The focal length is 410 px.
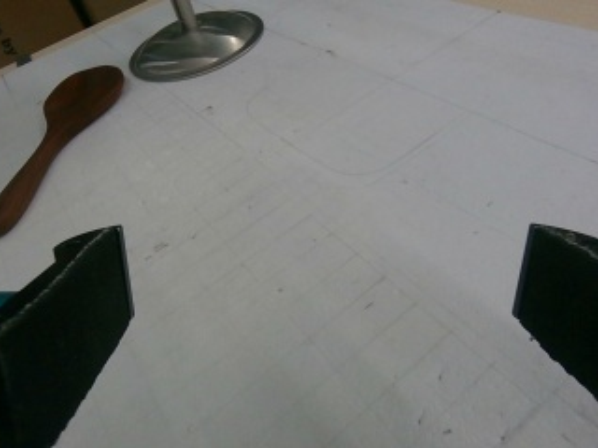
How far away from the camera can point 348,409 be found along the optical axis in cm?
16.2

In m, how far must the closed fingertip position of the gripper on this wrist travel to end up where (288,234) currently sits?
0.12

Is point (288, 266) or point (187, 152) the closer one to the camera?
point (288, 266)

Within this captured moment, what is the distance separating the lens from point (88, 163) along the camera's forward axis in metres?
0.31

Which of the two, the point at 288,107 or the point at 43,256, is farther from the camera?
the point at 288,107

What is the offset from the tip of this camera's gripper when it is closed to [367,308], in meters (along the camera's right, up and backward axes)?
(0.028, -0.033, -0.078)

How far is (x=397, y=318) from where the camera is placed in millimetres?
185

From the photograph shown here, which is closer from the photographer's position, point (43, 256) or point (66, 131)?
point (43, 256)

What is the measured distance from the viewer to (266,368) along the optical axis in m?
0.18

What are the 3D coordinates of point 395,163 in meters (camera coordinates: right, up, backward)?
(0.058, 0.037, -0.251)

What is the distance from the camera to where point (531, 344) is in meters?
0.17

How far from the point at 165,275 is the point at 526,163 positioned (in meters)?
0.21

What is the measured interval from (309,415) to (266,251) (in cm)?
8.9

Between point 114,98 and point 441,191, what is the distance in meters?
0.30

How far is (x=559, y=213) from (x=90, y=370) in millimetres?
216

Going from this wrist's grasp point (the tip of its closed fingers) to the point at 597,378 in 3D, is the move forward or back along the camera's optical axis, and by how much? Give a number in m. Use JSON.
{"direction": "back", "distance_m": 0.038}

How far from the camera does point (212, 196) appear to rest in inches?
10.27

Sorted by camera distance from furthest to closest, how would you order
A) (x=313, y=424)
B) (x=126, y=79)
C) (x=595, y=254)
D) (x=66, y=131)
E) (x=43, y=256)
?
(x=126, y=79) → (x=66, y=131) → (x=43, y=256) → (x=313, y=424) → (x=595, y=254)

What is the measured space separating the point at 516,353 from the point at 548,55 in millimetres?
236

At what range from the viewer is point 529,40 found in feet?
1.03

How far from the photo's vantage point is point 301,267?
0.21 metres

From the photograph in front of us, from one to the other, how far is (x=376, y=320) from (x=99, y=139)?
0.28 metres

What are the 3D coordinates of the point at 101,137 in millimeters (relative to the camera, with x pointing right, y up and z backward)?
(-168, 74, -336)

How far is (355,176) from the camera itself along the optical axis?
250mm

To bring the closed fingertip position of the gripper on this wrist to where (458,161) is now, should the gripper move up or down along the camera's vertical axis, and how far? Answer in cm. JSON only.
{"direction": "up", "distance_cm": 4.3}

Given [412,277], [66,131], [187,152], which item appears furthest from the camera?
[66,131]

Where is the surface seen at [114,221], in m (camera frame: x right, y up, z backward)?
(-0.122, 0.002, -0.262)
